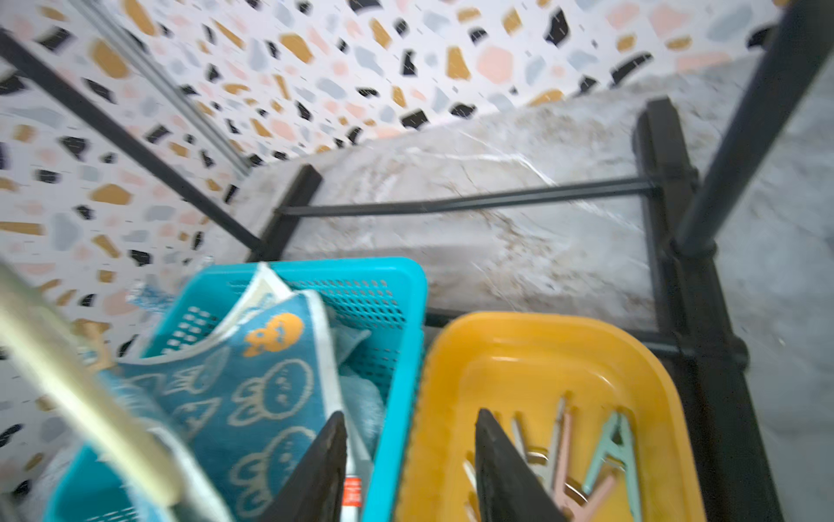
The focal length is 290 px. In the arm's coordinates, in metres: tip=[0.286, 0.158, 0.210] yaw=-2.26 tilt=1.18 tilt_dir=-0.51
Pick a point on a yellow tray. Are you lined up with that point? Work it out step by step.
Yellow tray: at (505, 363)
Spot straight below the gripper: (507, 480)
Offset right in the picture ≈ 0.015 m
Offset up in the picture ≈ 0.082 m
Picture right, in the arm's axes = (cos(yaw), sin(yaw)) = (cos(-2.26), sin(-2.26)) = (-0.636, -0.772)
Picture up, in the arm's axes = (-sin(yaw), cos(yaw)) = (0.772, -0.636)
Move = offset right × picture right + offset up × picture up = 0.015 × (-0.636, -0.772) + 0.082 × (0.772, -0.636) = (0.054, -0.064) m
New position = tip + move = (0.286, 0.158) + (0.054, -0.064) = (0.340, 0.094) m
Length of the move = √(0.054² + (-0.064)²) = 0.084 m
Lined up (within 0.02 m)? 0.084 ≥ 0.02, so no
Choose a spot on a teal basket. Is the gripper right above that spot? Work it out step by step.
Teal basket: at (375, 292)
Spot straight below the gripper: (507, 480)
Offset right in the picture ≈ -0.092 m
Offset up in the picture ≈ 0.141 m
Picture right, in the arm's axes = (cos(yaw), sin(yaw)) = (cos(-2.26), sin(-2.26)) = (-0.636, -0.772)
Picture up, in the arm's axes = (-sin(yaw), cos(yaw)) = (0.772, -0.636)
Move = offset right × picture right + offset up × picture up = -0.092 × (-0.636, -0.772) + 0.141 × (0.772, -0.636) = (0.167, -0.019) m
New position = tip + move = (0.286, 0.158) + (0.167, -0.019) = (0.453, 0.139) m
Length of the move = √(0.167² + (-0.019)²) = 0.168 m
Lined up (within 0.02 m)? 0.168 ≥ 0.02, so no
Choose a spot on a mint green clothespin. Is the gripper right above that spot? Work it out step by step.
Mint green clothespin: at (615, 448)
Spot straight below the gripper: (507, 480)
Offset right in the picture ≈ 0.080 m
Offset up in the picture ≈ 0.015 m
Picture right, in the arm's axes = (cos(yaw), sin(yaw)) = (cos(-2.26), sin(-2.26)) = (-0.636, -0.772)
Picture up, in the arm's axes = (-sin(yaw), cos(yaw)) = (0.772, -0.636)
Move = offset right × picture right + offset up × picture up = 0.080 × (-0.636, -0.772) + 0.015 × (0.772, -0.636) = (-0.039, -0.071) m
New position = tip + move = (0.286, 0.158) + (-0.039, -0.071) = (0.247, 0.087) m
Length of the move = √((-0.039)² + (-0.071)²) = 0.081 m
Lined up (within 0.02 m)? 0.081 ≥ 0.02, so no
